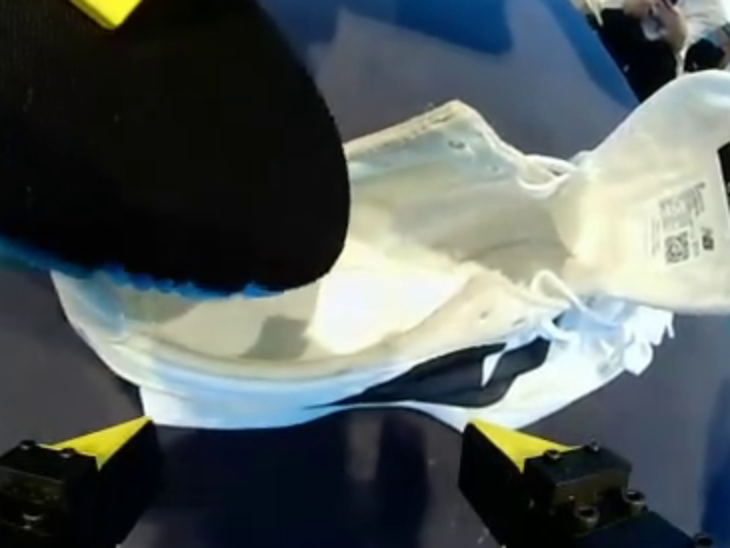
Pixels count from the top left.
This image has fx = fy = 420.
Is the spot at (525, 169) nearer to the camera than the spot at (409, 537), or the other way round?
The spot at (525, 169)
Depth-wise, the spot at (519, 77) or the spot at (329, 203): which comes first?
The spot at (329, 203)
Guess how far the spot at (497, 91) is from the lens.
308 mm
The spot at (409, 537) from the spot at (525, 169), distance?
167 mm
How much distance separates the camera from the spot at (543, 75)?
337 mm
